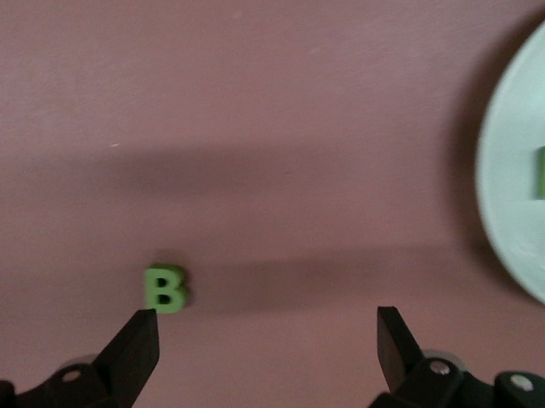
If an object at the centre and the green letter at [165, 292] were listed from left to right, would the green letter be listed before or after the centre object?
before

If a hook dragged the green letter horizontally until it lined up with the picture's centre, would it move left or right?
right

